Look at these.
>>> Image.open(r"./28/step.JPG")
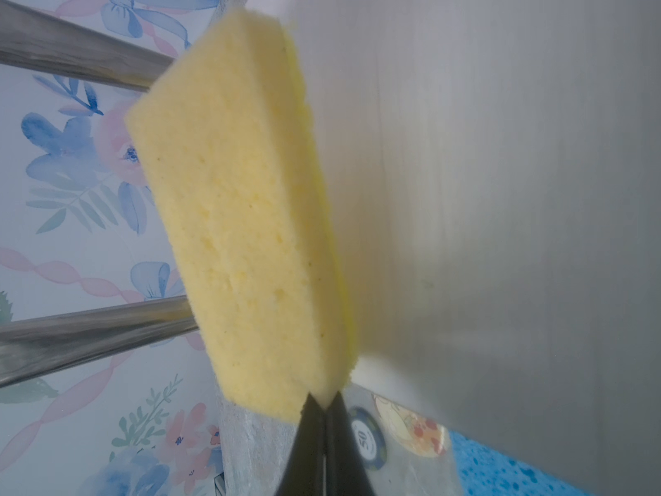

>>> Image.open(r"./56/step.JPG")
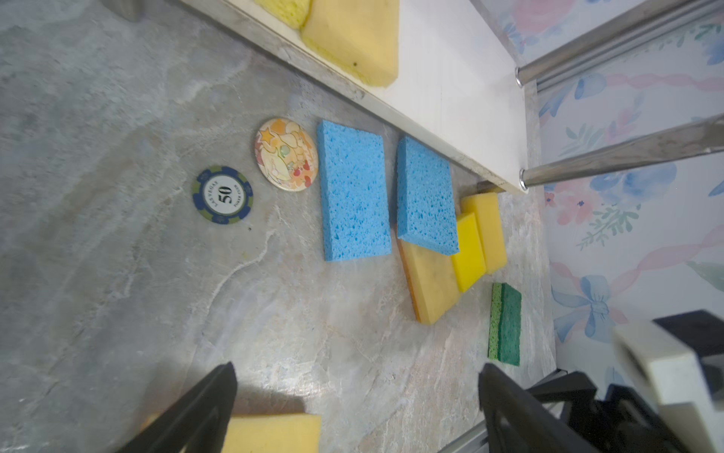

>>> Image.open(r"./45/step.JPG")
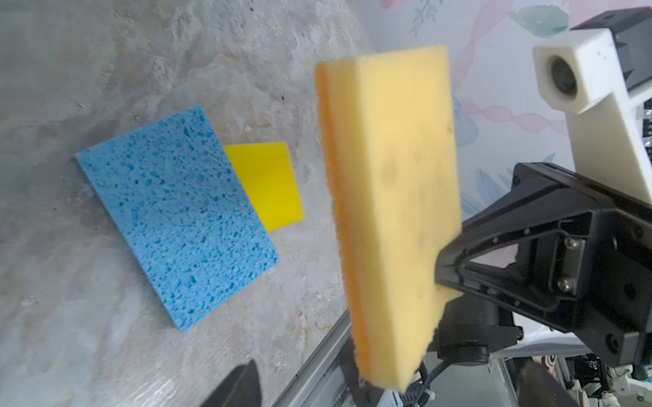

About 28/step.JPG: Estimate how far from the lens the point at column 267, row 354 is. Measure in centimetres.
9.6 centimetres
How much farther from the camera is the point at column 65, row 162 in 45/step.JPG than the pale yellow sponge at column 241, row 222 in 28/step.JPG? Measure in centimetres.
17.4 centimetres
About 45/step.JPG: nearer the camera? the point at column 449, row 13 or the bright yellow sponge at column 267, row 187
the bright yellow sponge at column 267, row 187
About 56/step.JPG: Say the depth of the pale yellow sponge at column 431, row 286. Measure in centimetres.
29.3 centimetres
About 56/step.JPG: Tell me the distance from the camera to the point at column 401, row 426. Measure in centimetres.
27.5 centimetres
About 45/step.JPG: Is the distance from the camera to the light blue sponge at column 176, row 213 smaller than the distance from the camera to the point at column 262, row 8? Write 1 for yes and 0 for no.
1
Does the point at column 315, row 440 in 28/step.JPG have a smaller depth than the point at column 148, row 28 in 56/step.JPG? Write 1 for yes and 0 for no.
1
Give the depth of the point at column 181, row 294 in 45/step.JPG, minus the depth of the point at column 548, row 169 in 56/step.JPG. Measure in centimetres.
-7.4 centimetres
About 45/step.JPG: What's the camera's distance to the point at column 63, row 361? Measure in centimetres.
24.3 centimetres
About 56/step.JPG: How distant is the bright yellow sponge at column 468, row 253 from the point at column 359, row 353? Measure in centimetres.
19.4 centimetres
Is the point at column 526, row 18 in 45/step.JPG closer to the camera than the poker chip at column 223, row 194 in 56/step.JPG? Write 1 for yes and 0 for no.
0
